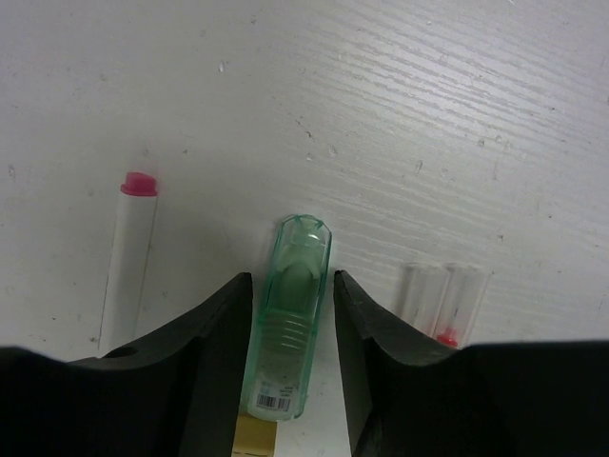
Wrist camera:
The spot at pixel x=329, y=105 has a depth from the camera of 13.8 centimetres.
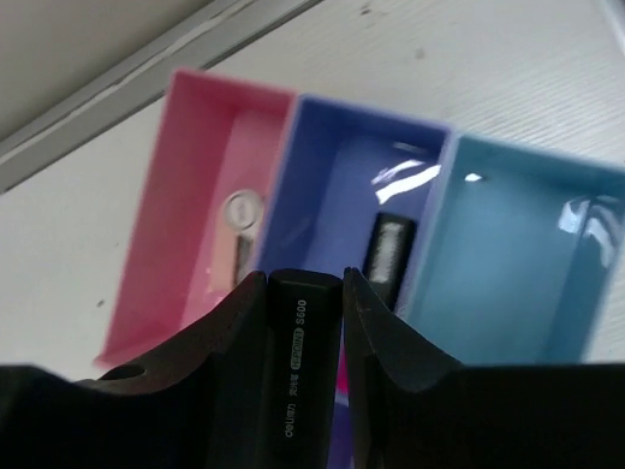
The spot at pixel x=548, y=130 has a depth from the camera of 25.1 centimetres.
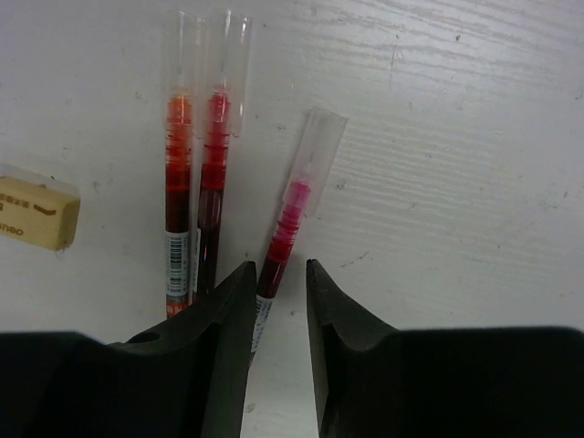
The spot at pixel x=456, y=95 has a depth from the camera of 14.1 centimetres.
